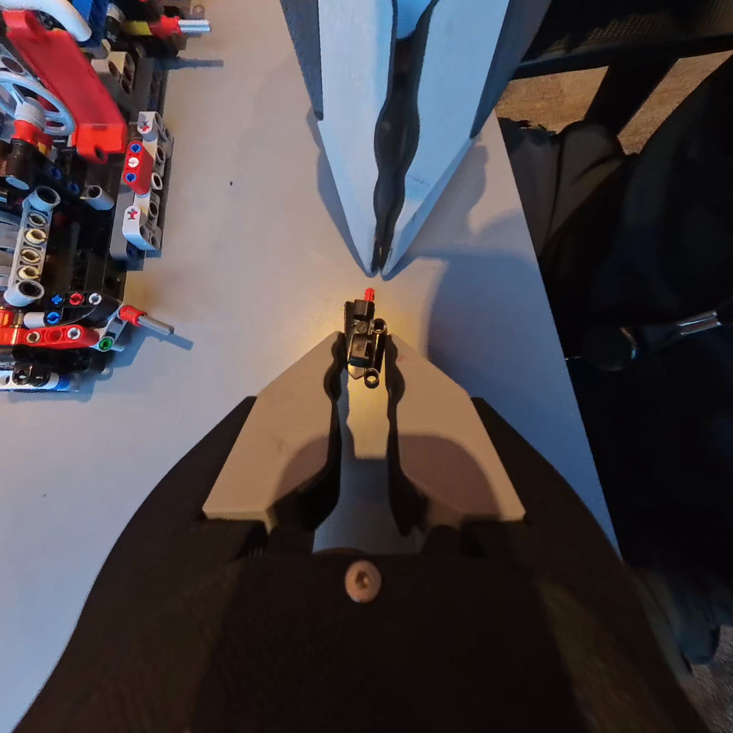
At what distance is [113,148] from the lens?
145 mm

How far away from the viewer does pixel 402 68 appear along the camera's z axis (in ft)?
0.50

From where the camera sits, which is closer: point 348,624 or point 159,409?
point 348,624

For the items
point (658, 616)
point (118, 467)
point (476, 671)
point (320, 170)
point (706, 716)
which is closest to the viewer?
point (476, 671)

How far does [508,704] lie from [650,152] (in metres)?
0.27

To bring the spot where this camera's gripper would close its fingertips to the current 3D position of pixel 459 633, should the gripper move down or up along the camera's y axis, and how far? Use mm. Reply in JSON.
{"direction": "down", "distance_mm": 53}

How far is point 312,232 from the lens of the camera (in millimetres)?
165

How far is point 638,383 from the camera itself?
0.18 metres

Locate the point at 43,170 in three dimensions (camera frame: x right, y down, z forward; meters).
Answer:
(-0.125, -0.076, 0.119)

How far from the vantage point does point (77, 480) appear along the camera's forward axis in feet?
0.47

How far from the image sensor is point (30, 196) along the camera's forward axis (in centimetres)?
12.3

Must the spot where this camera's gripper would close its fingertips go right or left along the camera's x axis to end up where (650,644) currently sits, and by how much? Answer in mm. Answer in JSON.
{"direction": "right", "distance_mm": 43}

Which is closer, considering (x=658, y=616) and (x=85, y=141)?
(x=85, y=141)

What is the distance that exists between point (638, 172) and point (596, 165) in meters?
0.11

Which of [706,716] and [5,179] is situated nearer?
[5,179]

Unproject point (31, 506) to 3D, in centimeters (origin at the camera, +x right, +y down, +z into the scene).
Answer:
(-15.2, 6.3, 14.0)

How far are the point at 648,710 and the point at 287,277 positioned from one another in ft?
0.56

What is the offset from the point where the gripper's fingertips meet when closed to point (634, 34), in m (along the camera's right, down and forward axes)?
(0.196, -0.228, 0.073)

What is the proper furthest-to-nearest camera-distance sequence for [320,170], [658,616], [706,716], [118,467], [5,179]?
[706,716]
[658,616]
[320,170]
[118,467]
[5,179]

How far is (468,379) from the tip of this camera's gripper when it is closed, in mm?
55

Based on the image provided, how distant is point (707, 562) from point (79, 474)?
1.274 feet

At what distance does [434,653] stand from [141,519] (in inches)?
2.33

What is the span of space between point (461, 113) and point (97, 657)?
0.17 metres

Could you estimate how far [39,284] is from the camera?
0.12m

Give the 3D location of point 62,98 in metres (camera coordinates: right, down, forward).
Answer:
(-0.136, -0.121, 0.138)

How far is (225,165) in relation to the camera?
17.1cm

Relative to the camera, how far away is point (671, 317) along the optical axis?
161mm
